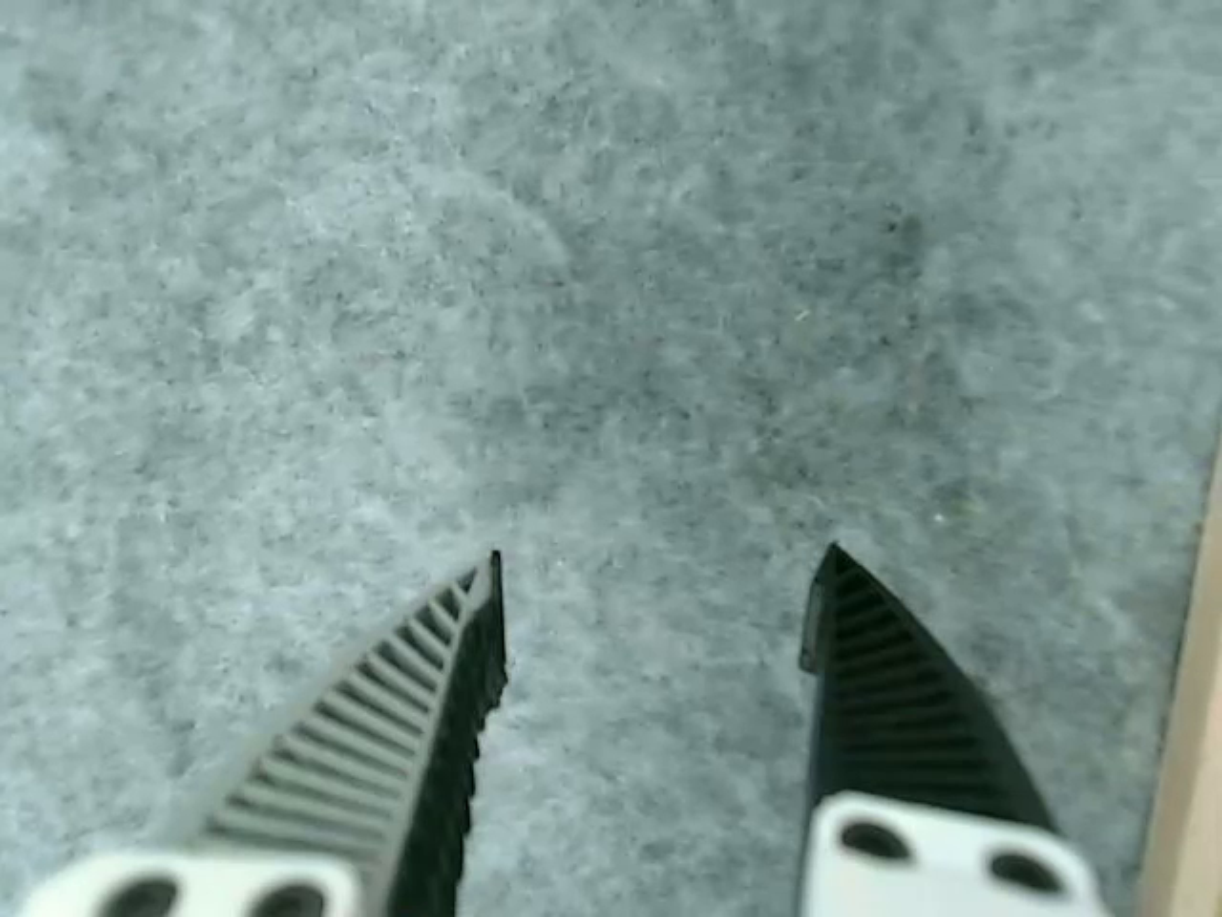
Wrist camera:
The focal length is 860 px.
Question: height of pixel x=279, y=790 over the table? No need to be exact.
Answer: Approx. 0.07m

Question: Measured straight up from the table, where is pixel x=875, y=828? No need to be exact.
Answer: Approx. 0.08m

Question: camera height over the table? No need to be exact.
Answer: Approx. 0.15m

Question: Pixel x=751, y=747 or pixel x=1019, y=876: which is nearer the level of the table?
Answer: Pixel x=751, y=747

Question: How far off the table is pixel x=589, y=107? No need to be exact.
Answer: Approx. 0.00m

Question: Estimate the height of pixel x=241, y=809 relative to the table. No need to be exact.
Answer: Approx. 0.07m

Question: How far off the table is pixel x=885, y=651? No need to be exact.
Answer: Approx. 0.06m

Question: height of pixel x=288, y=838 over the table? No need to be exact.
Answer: Approx. 0.08m

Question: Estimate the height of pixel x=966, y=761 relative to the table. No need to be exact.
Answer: Approx. 0.07m

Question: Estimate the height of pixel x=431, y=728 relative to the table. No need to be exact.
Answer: Approx. 0.06m

